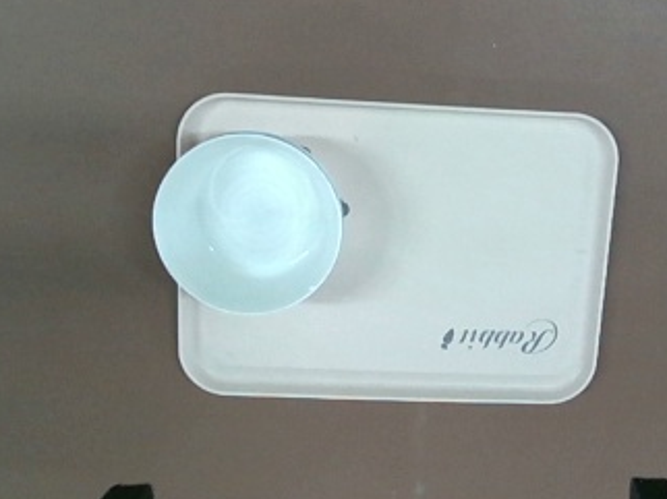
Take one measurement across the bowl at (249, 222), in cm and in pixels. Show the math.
Real size ≈ 12.1 cm
Edge pixels: (152, 223), (342, 223)
Size in pixels = 342 - 152 = 190 px
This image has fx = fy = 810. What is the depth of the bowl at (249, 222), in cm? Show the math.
Depth = focal length * real size / size in pixels = 810 * 12.1 / 190 = 51.6 cm
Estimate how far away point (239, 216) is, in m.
0.553
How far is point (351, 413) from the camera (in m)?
0.607
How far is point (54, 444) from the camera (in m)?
0.595
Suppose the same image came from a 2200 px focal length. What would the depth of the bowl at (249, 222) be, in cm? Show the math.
Depth = focal length * real size / size in pixels = 2200 * 12.1 / 190 = 140.1 cm
